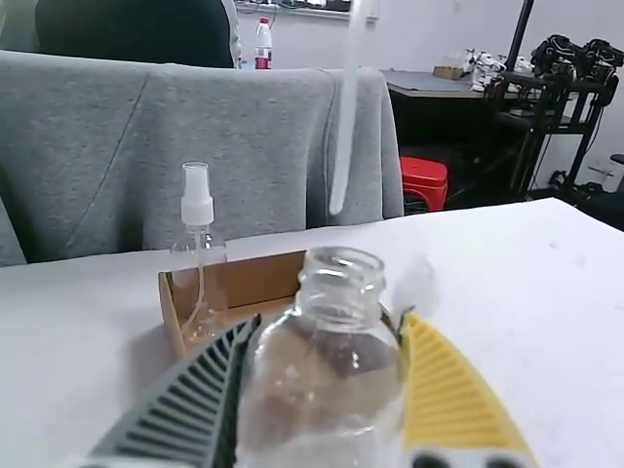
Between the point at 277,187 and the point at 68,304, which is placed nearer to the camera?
the point at 68,304

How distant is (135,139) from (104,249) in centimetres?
13.3

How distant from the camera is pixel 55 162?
1.420 ft

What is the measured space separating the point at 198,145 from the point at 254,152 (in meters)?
0.06

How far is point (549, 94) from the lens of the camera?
4.915ft

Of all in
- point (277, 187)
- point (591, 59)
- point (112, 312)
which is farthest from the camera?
point (591, 59)

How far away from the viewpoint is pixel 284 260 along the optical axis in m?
0.38

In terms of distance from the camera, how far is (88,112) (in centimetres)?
42.1

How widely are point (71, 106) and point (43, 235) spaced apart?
147 millimetres

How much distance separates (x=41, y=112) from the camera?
1.339ft

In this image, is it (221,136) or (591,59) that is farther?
(591,59)

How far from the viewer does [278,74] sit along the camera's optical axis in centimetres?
46.6

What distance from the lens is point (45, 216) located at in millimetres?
461

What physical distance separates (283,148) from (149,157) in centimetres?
14.5

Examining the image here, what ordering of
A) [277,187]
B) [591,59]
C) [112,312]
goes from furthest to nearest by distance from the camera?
[591,59] → [277,187] → [112,312]

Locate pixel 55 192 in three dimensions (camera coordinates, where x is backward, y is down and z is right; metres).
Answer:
(-0.449, -0.038, -0.252)

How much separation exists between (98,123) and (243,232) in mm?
191

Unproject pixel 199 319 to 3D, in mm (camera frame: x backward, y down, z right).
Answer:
(-322, 65, -76)

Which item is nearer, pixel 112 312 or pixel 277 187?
pixel 112 312

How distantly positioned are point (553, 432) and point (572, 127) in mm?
1646

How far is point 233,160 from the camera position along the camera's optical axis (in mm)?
490

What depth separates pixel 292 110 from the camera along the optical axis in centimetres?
48.8

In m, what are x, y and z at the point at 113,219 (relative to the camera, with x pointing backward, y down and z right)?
(-0.479, -0.011, -0.206)
